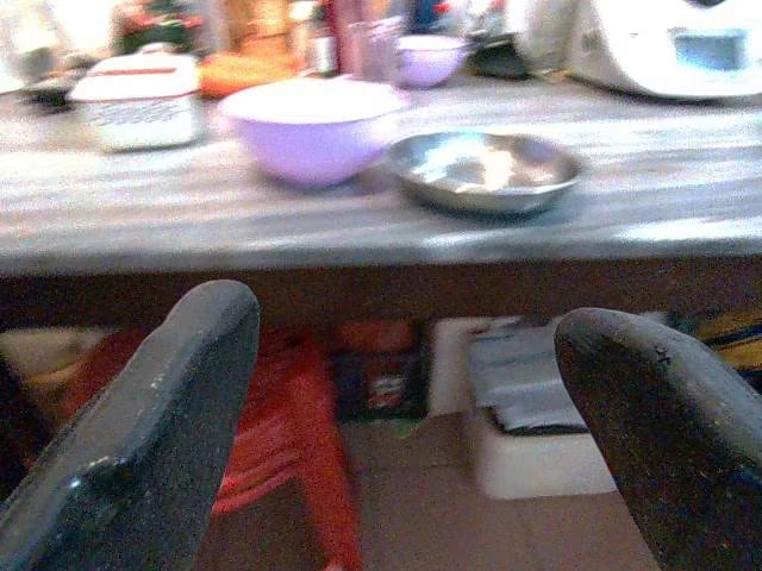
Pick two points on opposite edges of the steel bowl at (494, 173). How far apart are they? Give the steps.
Real span ≈ 15.6 cm
Edge pixels: (390, 167), (578, 178)
Span in pixels = √((578 - 390)² + (178 - 167)²) = 188 px
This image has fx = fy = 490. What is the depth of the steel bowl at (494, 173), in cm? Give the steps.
Distance from the camera = focal length · real span / span in pixels = 490 · 15.6 / 188 = 40.7 cm
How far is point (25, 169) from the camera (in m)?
0.443
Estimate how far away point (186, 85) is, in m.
0.484
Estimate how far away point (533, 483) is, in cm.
91.4
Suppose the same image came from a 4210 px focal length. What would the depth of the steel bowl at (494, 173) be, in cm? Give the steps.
Distance from the camera = focal length · real span / span in pixels = 4210 · 15.6 / 188 = 349.3 cm
